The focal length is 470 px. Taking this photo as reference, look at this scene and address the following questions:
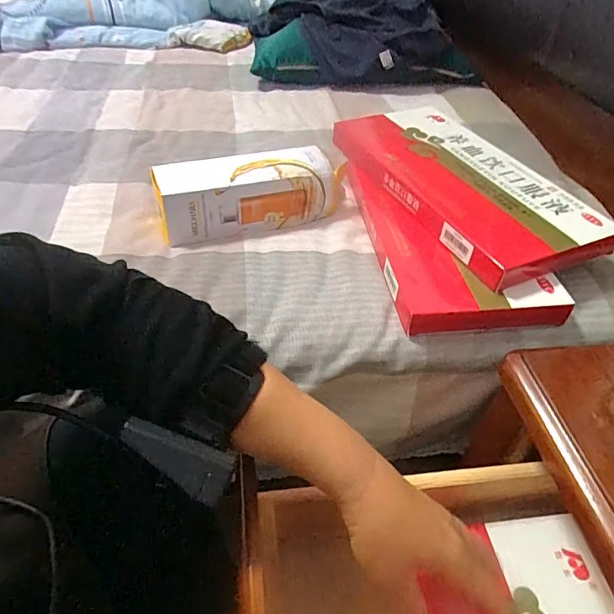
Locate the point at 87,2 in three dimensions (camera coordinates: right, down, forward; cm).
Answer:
(-43.6, -60.3, 93.5)

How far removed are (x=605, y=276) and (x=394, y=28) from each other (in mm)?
591

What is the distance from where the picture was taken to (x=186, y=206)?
48.3cm

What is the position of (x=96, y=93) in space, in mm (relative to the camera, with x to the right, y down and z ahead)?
(-348, -352, 777)

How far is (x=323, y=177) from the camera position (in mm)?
533

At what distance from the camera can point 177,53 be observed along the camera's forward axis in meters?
0.955

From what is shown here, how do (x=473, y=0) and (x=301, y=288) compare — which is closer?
(x=301, y=288)

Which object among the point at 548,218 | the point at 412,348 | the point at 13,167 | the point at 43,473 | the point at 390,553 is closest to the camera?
the point at 390,553

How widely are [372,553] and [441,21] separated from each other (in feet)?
3.115

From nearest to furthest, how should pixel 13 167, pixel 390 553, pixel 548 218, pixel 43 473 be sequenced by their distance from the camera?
pixel 390 553 < pixel 43 473 < pixel 548 218 < pixel 13 167

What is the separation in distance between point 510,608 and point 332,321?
0.267 m

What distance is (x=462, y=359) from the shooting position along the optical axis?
44.4cm

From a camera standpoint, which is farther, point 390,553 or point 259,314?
point 259,314

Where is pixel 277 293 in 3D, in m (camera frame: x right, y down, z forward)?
(-0.028, -0.013, 0.460)

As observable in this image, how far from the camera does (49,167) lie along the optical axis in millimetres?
599

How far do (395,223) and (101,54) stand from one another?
76.5 centimetres

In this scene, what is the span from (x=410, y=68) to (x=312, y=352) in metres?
0.651

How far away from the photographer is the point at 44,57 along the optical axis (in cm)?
92.3

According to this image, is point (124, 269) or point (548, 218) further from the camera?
point (548, 218)

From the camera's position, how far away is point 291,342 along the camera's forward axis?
431 mm

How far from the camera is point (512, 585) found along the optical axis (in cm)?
37.7

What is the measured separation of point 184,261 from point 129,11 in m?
0.848

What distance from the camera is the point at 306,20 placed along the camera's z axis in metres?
0.844
